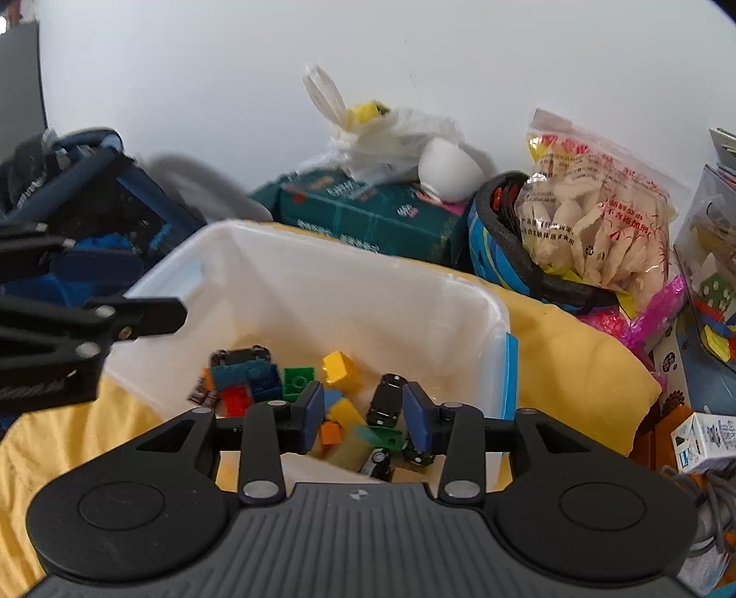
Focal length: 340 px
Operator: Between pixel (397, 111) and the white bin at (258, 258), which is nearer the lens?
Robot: the white bin at (258, 258)
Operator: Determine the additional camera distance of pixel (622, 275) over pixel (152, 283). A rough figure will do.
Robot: ~3in
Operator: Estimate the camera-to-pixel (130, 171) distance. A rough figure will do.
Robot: ~20in
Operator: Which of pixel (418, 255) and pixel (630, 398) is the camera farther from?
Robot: pixel (418, 255)
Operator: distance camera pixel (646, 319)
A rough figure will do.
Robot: ~11in
